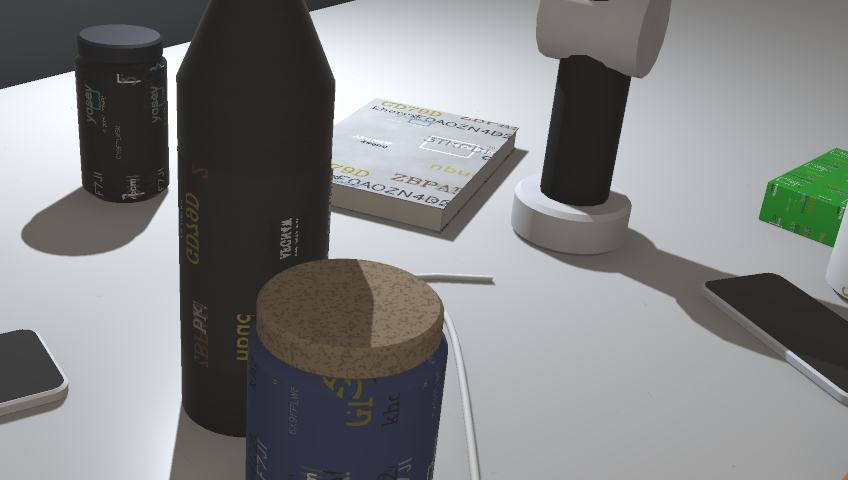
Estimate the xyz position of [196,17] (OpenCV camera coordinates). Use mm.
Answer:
(-273, -267, 1187)

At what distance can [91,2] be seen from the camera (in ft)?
3.424

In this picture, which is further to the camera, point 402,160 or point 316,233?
point 402,160

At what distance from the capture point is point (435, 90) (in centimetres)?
110.7

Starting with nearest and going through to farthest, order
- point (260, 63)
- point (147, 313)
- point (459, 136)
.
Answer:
point (260, 63) → point (147, 313) → point (459, 136)

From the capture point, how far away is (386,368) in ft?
1.289

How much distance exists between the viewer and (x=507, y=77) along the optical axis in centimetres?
117.9

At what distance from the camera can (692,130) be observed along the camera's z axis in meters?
1.063

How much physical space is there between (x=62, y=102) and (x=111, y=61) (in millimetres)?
273

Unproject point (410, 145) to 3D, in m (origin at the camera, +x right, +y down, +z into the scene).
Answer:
(-0.012, -0.084, 0.882)

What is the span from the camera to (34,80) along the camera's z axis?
1.010 meters

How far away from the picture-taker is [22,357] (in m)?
0.559

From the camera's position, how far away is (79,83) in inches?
28.90

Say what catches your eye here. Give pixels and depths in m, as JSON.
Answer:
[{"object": "book", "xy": [414, 162], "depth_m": 0.846}]

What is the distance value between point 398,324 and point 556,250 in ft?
1.213

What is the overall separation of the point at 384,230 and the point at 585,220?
0.507 feet

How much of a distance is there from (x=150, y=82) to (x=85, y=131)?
6.4 centimetres

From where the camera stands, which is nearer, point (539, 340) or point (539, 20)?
point (539, 340)
